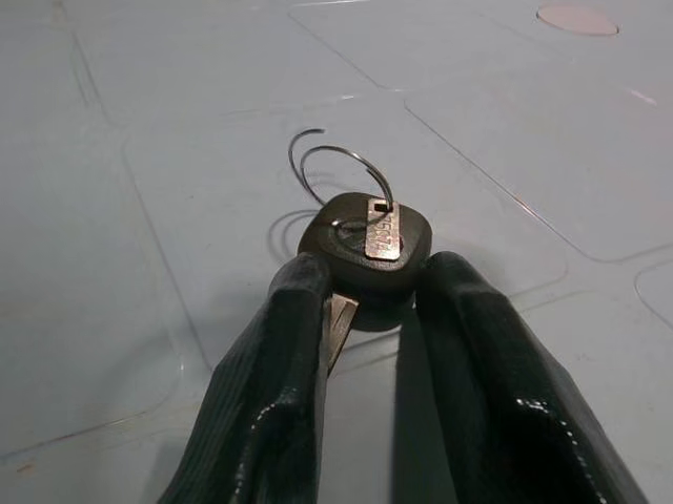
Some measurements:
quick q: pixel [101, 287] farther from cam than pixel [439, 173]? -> no
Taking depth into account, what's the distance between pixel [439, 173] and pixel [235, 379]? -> 101 millimeters
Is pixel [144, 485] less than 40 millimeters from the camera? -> no
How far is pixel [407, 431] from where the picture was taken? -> 86 millimeters
